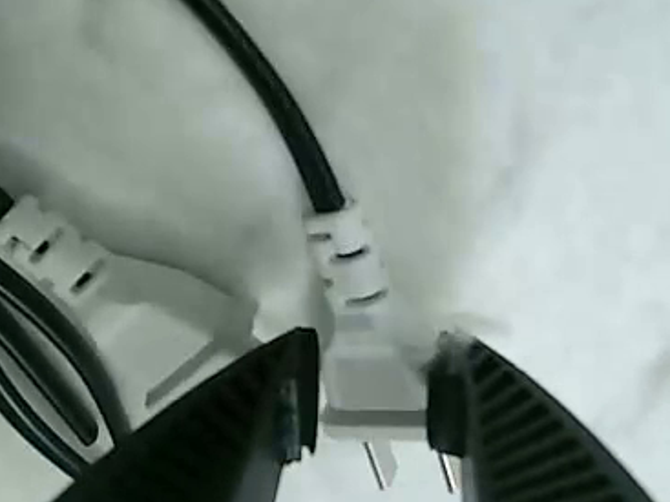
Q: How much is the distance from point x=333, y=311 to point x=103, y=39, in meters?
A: 0.054 meters
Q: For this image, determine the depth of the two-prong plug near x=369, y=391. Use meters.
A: 0.130 meters
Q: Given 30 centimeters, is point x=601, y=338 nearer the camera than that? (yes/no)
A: yes
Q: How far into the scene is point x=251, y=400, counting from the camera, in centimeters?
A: 11.5 centimeters
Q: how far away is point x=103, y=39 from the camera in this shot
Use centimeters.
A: 11.4 centimeters
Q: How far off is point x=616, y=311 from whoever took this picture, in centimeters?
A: 13.2 centimeters
